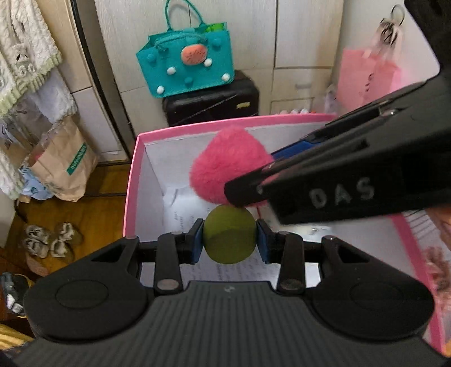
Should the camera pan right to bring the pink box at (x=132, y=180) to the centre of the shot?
no

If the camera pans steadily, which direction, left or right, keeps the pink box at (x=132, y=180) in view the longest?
left

